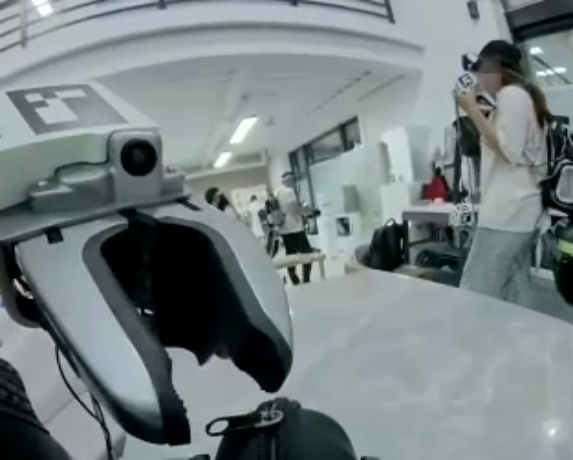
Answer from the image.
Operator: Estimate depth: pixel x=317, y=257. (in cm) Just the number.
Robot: 137.3
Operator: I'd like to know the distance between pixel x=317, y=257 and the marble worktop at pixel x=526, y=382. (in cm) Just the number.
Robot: 115.3
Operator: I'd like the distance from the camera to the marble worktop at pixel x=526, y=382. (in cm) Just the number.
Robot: 22.8
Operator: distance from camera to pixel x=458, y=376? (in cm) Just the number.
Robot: 26.9
